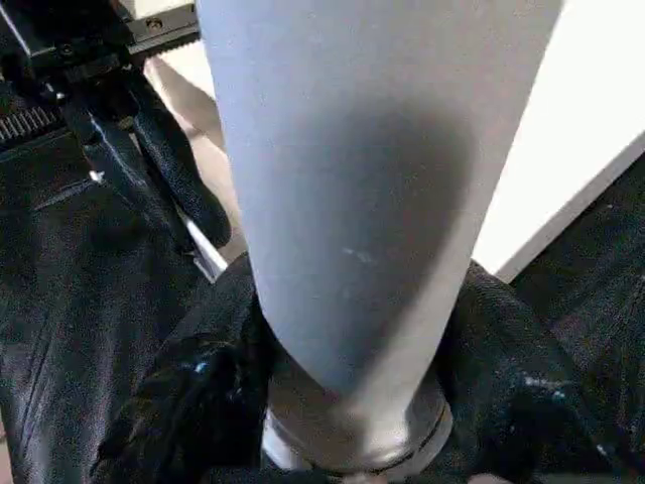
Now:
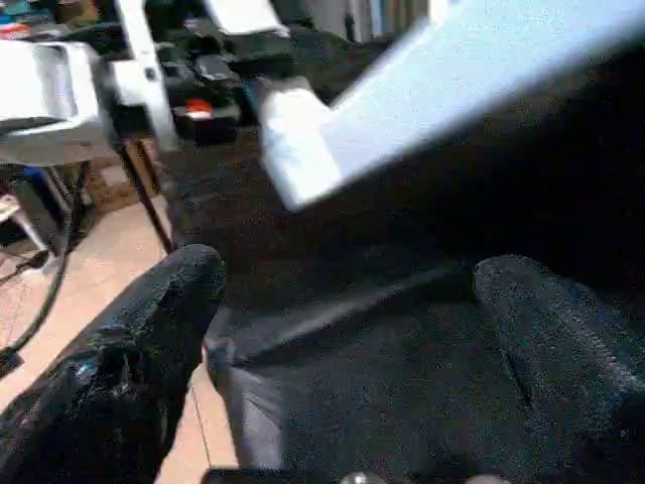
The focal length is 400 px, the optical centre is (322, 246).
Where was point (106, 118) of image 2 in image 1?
out of view
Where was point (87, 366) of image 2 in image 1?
on the gripper
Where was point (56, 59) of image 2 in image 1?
out of view
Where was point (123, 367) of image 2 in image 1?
on the gripper
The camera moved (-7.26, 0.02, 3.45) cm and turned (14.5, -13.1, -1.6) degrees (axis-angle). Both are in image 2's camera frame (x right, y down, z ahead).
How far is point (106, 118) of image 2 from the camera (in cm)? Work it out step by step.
Match in image 1: out of view, so can't triangulate
Estimated depth ≈ 20.1 cm
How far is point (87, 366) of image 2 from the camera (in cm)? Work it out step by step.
Match in image 1: it moves with the camera, so can't triangulate
Estimated depth ≈ 6.0 cm
